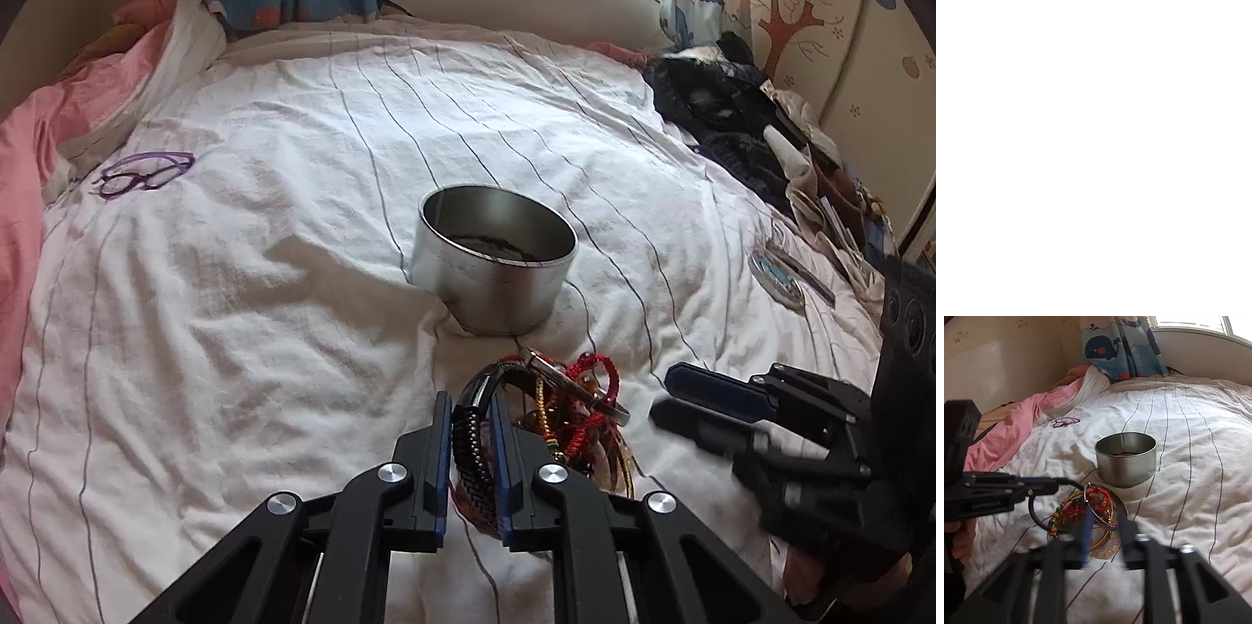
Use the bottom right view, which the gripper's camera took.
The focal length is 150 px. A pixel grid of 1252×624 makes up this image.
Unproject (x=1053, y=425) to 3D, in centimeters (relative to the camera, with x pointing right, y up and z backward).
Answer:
(-17.7, 17.8, -54.4)

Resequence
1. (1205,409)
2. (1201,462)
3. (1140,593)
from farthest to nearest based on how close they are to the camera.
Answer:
1. (1205,409)
2. (1201,462)
3. (1140,593)

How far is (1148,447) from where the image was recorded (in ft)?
0.76

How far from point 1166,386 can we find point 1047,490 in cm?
76.6

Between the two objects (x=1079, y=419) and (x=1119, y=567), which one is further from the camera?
(x=1079, y=419)

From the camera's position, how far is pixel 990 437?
340mm

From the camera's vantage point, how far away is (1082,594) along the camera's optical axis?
0.09 metres

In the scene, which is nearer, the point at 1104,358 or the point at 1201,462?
the point at 1201,462

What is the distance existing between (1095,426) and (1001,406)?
0.65m

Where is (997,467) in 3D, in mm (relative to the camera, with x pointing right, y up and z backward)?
(-302, 11, -361)

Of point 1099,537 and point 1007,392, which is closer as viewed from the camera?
point 1099,537

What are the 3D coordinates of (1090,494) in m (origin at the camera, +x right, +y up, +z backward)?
(-0.009, -0.027, -0.161)

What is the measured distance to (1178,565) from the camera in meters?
0.06

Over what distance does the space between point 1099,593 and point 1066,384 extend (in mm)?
962

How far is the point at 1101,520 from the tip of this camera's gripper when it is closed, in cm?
1.2

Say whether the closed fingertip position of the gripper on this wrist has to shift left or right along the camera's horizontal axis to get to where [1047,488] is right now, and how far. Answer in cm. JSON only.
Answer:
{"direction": "left", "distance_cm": 6.6}

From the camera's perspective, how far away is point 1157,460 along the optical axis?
0.790 feet

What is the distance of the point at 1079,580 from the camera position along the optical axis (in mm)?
102

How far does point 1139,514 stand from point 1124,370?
929mm

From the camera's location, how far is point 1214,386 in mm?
495

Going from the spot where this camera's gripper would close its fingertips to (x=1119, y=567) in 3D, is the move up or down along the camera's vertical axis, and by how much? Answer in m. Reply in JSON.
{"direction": "down", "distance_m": 0.050}

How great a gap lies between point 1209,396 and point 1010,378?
115.4 centimetres

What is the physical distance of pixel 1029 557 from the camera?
6.3cm

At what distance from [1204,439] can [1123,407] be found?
1.163 feet

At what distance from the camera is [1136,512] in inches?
6.82

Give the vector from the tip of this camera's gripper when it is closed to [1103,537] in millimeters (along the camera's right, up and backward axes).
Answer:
(-1, -35, -25)

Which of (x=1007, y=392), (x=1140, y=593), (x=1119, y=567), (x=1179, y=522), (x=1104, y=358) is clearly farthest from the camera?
(x=1104, y=358)
